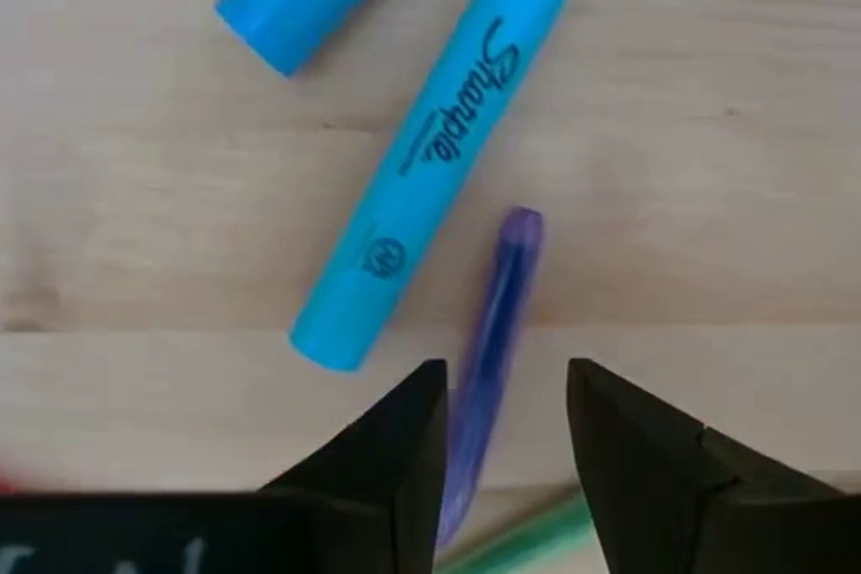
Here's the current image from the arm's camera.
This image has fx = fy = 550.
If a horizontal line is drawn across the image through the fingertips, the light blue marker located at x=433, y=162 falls above it.
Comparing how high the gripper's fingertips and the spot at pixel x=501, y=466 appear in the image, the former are higher.
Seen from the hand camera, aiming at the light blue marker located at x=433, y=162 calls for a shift up.
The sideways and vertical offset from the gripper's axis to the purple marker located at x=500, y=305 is 0.1 cm to the left and 0.6 cm up.
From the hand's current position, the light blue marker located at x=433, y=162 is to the left.
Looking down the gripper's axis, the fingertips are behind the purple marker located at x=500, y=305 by 3.0 cm.
